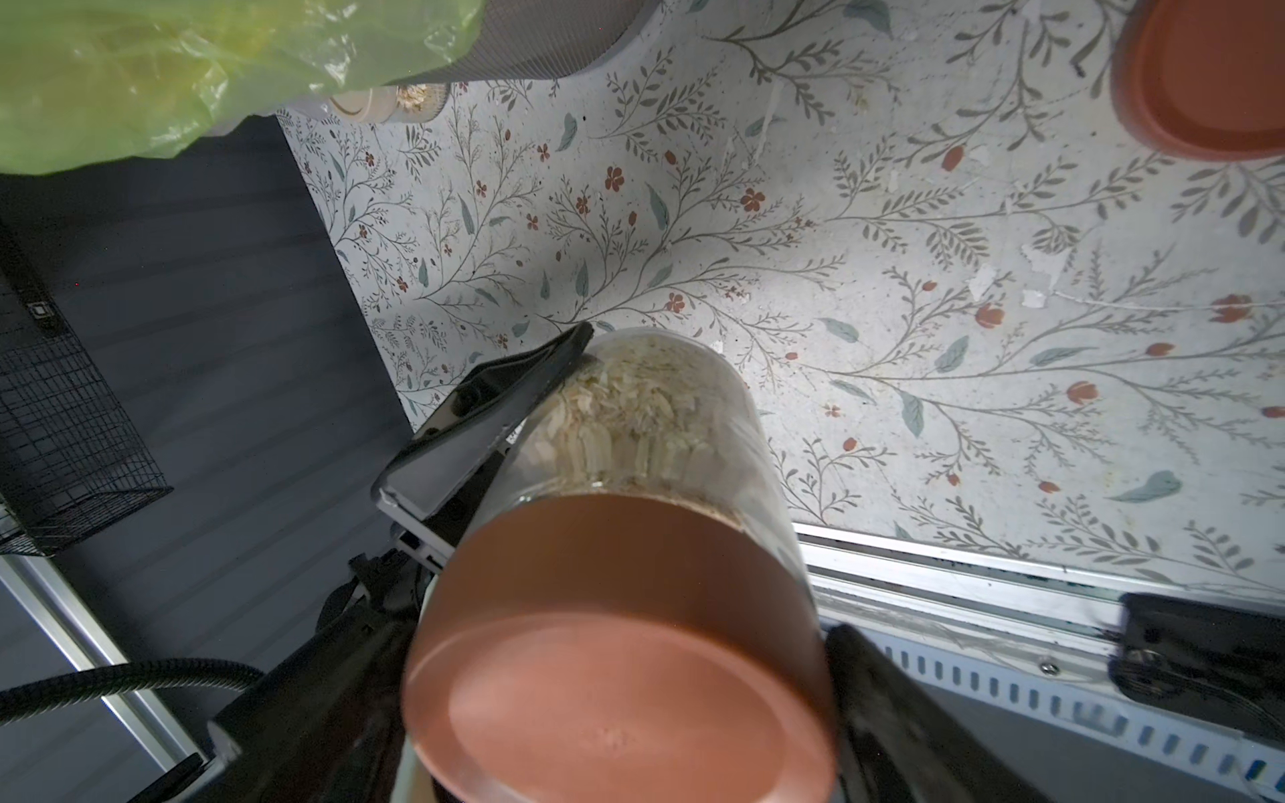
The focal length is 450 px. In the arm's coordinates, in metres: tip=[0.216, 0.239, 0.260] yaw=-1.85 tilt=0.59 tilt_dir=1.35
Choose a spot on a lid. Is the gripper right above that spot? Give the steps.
Lid: pixel (618, 659)
Where the gripper would land: (625, 651)
Error right in the picture ≈ 0.007 m
Error up in the picture ≈ 0.022 m
Picture right, in the arm's axes = (cos(yaw), sin(yaw)) = (cos(-1.85), sin(-1.85)) = (-0.276, -0.961)
Picture up, in the arm's axes = (-sin(yaw), cos(yaw)) = (0.961, -0.276)
Move = error right · picture right + error up · picture up = 0.007 · (-0.276, -0.961) + 0.022 · (0.961, -0.276) = (0.019, -0.013) m
Goal = tip + move = (0.216, 0.239) + (0.019, -0.013) = (0.235, 0.226) m
Length of the move = √(0.019² + (-0.013)²) = 0.023 m
Lined up (within 0.02 m)? 0.023 ≥ 0.02, so no
